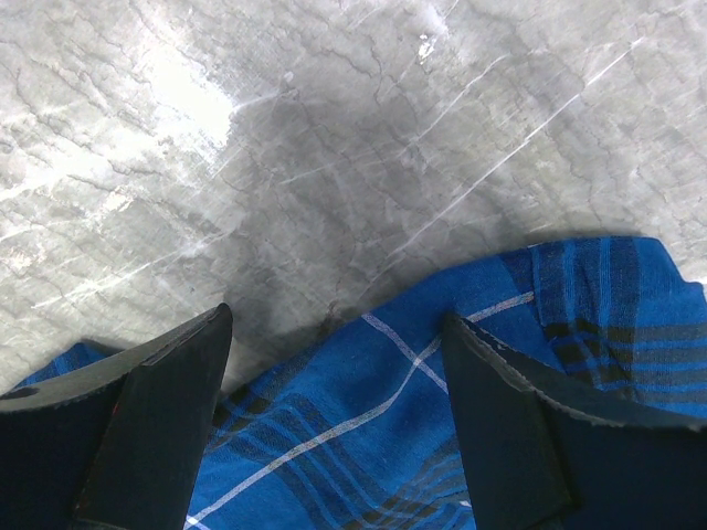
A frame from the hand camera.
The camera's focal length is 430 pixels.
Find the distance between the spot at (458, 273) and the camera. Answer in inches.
about 5.6 inches
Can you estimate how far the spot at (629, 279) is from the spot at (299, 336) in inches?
about 4.3 inches
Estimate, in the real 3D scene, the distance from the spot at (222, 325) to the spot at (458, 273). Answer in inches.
about 3.1 inches
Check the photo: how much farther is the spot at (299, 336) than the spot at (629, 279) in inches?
about 0.9 inches
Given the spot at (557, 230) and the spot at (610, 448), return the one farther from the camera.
the spot at (557, 230)
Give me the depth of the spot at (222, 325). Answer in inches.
about 5.6 inches
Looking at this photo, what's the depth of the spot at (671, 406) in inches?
about 5.8 inches
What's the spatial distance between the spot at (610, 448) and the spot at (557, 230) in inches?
about 3.8 inches
